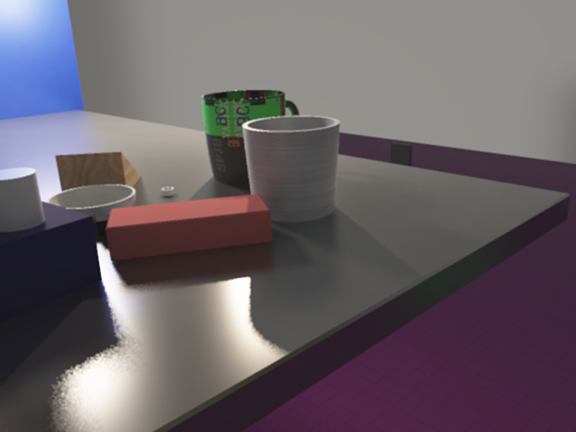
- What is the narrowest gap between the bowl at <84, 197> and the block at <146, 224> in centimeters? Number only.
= 3.5
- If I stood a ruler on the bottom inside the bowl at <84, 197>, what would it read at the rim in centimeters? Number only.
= 2.0
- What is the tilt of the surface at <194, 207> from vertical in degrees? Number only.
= 90
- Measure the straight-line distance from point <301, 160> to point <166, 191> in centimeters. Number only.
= 18.6
